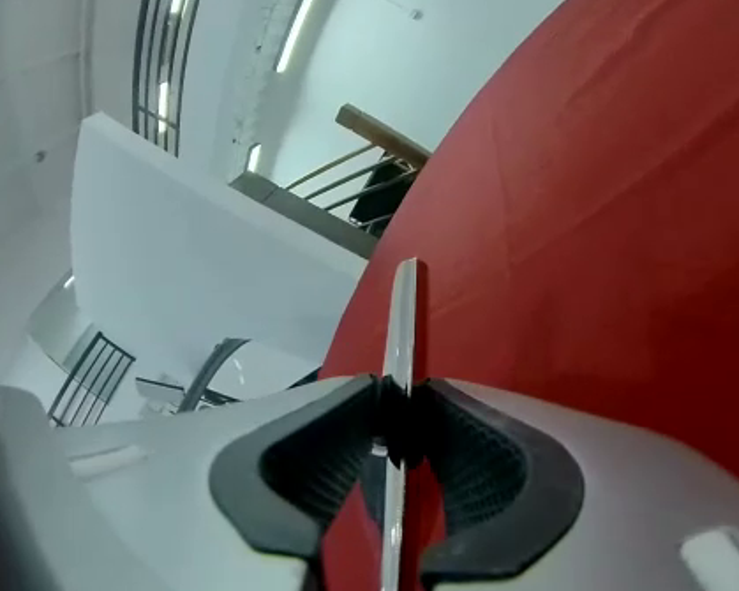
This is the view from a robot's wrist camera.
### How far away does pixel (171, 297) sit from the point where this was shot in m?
1.41

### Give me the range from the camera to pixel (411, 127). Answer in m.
2.95

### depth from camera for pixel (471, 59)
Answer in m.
2.14

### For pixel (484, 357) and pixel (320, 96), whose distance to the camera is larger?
pixel (320, 96)

